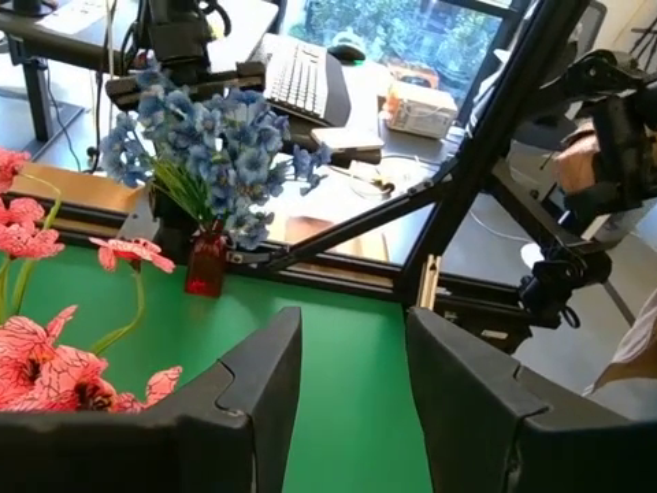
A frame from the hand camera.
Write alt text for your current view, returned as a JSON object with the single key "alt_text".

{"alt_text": "A gripper's black fingers over a green tabletop, with pink and blue flowers on the left and a desk with a keyboard behind."}

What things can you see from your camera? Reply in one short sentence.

I can see blue and pink flowers, a red vase, a green tabletop, black gripper fingers, a metal frame, a keyboard and a mouse.

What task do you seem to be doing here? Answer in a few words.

Arranging flowers in a vase

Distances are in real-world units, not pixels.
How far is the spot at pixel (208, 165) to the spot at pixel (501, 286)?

They're about 577 millimetres apart.

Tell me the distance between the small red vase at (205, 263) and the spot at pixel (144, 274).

Best guess: 102 millimetres.

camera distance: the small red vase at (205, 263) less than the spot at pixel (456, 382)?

nope

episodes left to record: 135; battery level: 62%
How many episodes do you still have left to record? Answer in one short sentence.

I have 135 episodes left to record.

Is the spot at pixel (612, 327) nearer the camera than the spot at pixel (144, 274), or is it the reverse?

Going with the spot at pixel (144, 274).

